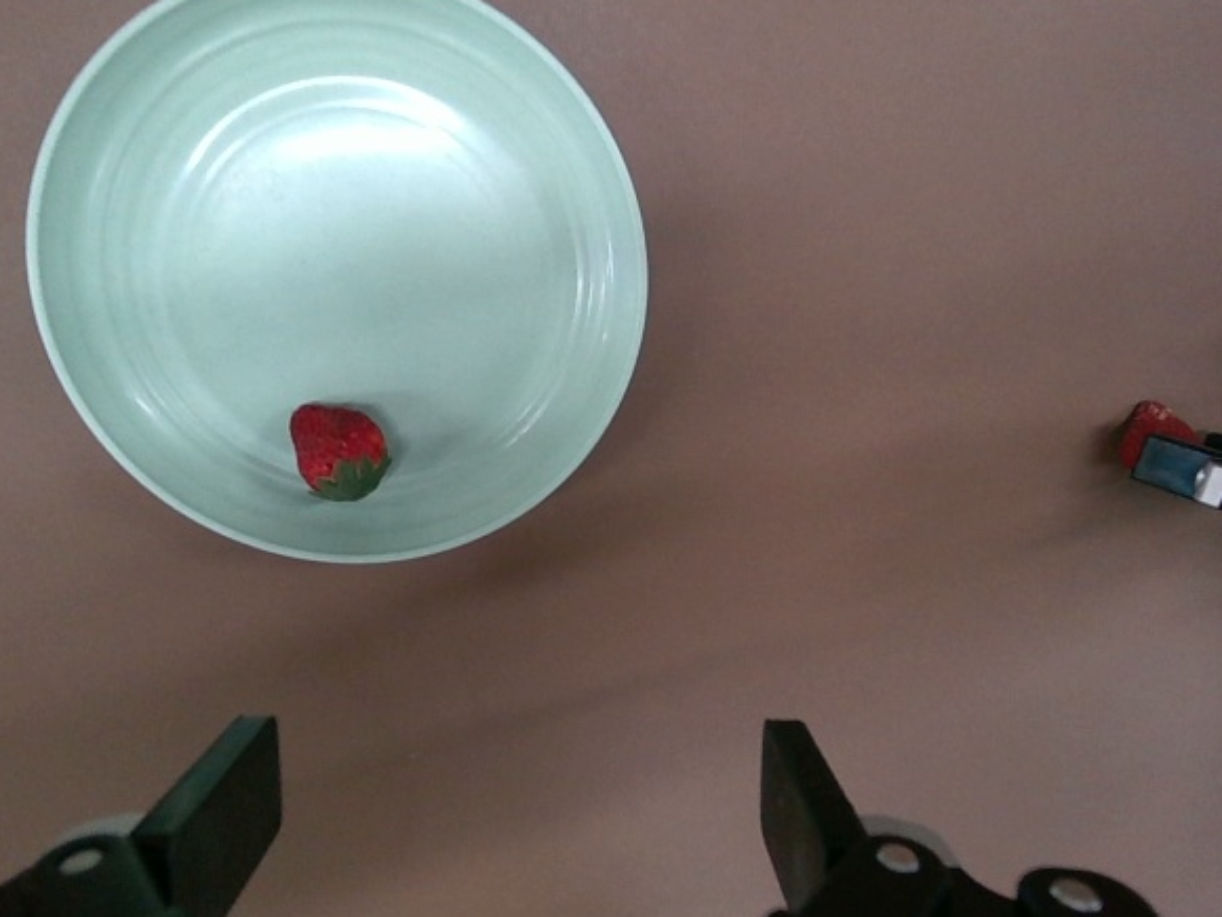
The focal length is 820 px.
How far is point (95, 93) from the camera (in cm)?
24.1
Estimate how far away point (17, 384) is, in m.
0.281
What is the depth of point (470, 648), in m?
0.344
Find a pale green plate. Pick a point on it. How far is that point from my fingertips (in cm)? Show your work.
Where the fingertips would meet: at (524, 735), depth ≈ 16.4 cm
Pale green plate: at (319, 165), depth ≈ 27.5 cm
Forward = object depth - fingertip depth = 27.5 - 16.4 = 11.1 cm
Right of the fingertips ≈ -7.6 cm
Down from the fingertips ≈ -15.1 cm
Distance = √(forward² + right² + down²) = √(11.1² + (-7.6)² + (-15.1)²) = 20.2 cm
